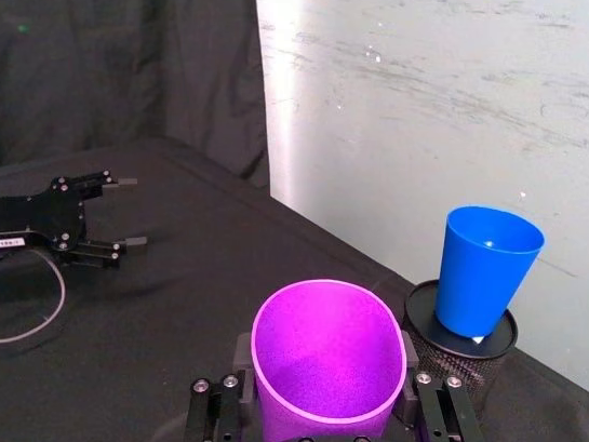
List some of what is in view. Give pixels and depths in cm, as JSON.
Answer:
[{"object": "purple cup", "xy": [325, 357], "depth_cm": 17.5}, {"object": "blue cup", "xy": [484, 269], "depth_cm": 27.4}]

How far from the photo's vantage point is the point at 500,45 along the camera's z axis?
1.975 ft

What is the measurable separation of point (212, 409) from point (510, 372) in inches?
14.25

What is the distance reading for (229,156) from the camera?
3.125 ft

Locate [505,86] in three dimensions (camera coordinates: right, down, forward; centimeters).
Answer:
(30.8, -19.6, 61.4)

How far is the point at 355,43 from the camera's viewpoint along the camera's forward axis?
803mm

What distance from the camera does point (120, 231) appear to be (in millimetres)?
570

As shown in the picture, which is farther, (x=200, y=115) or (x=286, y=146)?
(x=286, y=146)

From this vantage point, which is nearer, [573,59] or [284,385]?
[284,385]

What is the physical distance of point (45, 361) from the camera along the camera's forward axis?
0.39 m

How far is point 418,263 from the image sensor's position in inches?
33.61

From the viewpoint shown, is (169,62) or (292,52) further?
(292,52)

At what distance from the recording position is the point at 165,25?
79.8 cm

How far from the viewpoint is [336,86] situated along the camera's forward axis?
0.88 m

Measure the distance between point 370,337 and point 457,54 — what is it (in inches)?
24.45

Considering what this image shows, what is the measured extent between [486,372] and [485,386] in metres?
0.02

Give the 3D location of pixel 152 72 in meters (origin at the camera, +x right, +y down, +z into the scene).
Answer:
(-0.277, -0.290, 0.822)

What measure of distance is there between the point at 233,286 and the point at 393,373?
35.7 cm
